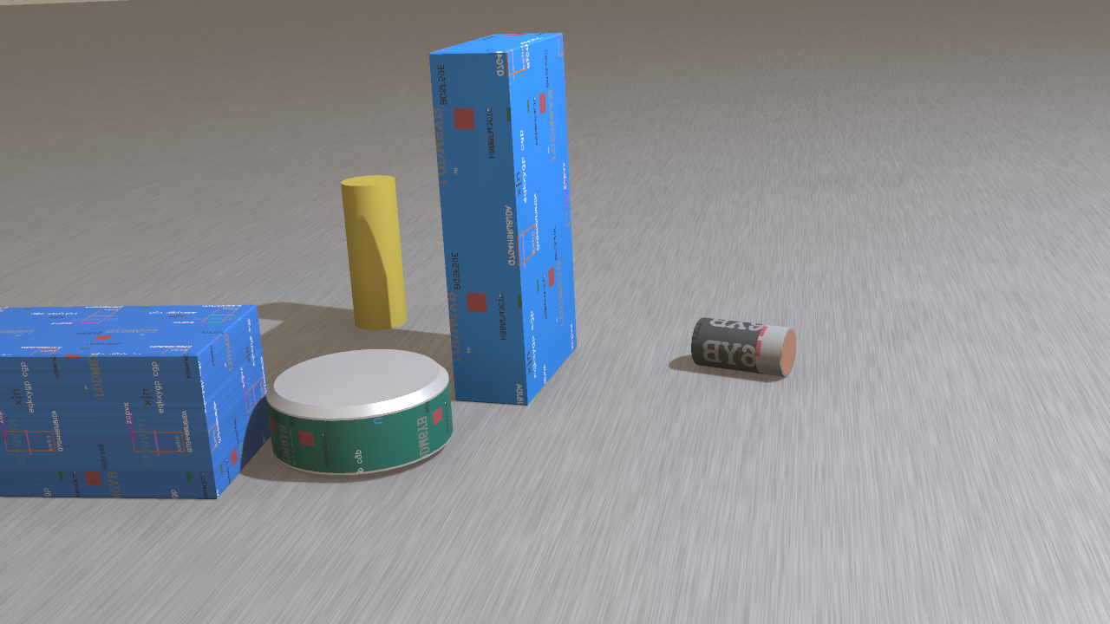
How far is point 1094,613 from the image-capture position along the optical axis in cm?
42.6

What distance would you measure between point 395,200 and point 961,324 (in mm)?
341

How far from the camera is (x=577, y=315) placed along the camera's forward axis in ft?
2.550

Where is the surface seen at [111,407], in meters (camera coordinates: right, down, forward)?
(-0.191, 0.041, 0.539)

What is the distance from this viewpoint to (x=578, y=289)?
2.730ft

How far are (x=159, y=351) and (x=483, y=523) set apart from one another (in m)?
0.156

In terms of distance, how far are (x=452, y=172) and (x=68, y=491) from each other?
0.747 ft

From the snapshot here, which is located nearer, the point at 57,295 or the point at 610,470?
the point at 610,470

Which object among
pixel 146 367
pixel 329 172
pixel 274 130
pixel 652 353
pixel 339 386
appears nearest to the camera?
pixel 146 367

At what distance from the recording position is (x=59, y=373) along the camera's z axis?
0.537 metres

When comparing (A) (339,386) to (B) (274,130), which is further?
(B) (274,130)

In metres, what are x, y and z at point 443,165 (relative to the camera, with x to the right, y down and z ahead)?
(-0.054, -0.071, 0.608)

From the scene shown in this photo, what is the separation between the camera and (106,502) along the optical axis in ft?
1.802

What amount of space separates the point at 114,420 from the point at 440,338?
24.1 centimetres

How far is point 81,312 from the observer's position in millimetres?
595

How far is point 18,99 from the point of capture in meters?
2.044

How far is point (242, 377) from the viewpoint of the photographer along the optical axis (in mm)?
575
